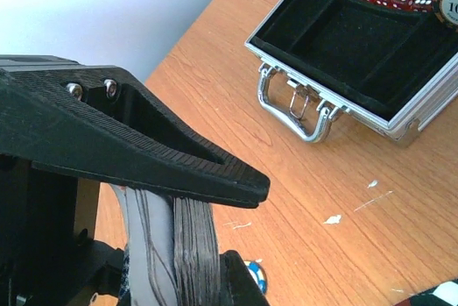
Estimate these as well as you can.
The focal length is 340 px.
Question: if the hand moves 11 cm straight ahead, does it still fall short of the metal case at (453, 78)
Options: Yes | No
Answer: Yes

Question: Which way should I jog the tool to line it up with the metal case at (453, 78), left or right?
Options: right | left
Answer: right

